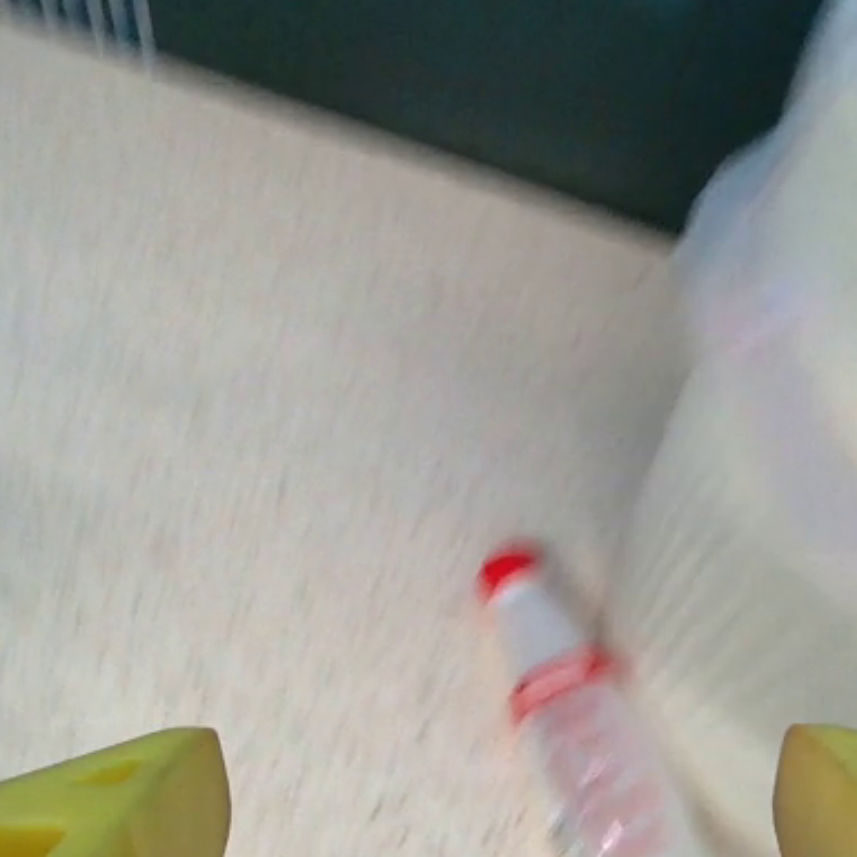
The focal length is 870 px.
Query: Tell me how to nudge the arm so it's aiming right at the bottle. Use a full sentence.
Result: The sideways and vertical offset from the gripper's axis to the bottle is 39 mm to the right and 205 mm down.
